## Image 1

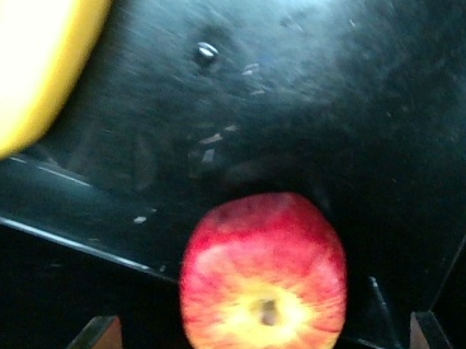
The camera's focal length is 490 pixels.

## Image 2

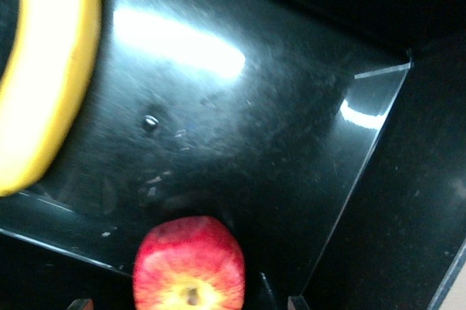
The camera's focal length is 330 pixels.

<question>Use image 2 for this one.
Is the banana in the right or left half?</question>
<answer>left</answer>
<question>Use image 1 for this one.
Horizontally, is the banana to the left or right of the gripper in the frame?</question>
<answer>left</answer>
